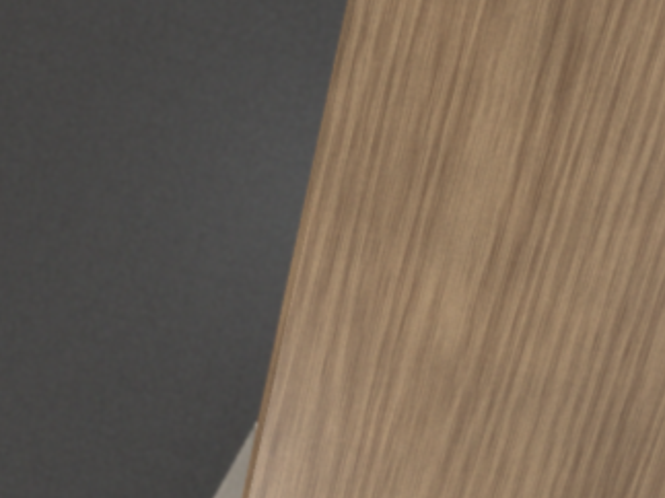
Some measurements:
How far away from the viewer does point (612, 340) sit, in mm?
227mm

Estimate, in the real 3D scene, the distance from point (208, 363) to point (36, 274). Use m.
0.214m

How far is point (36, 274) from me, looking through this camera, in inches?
48.2in

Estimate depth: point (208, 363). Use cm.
121.8cm

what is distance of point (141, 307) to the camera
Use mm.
1213mm

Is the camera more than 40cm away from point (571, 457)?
no

